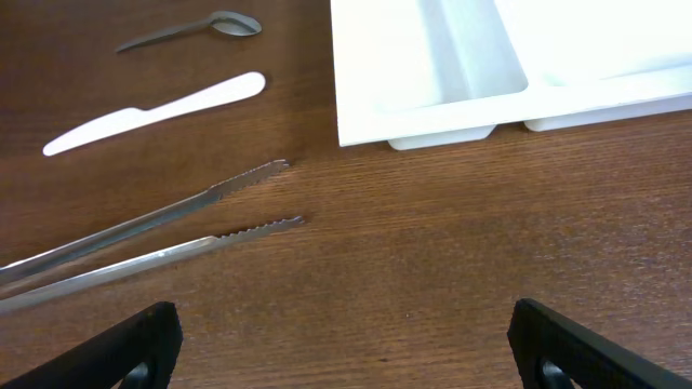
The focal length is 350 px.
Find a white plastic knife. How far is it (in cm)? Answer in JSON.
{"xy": [239, 88], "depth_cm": 25.6}
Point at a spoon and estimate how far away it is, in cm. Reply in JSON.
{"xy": [236, 25], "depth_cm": 28.8}
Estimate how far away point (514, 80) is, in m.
0.19
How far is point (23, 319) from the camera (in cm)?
20.2
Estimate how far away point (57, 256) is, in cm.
21.7
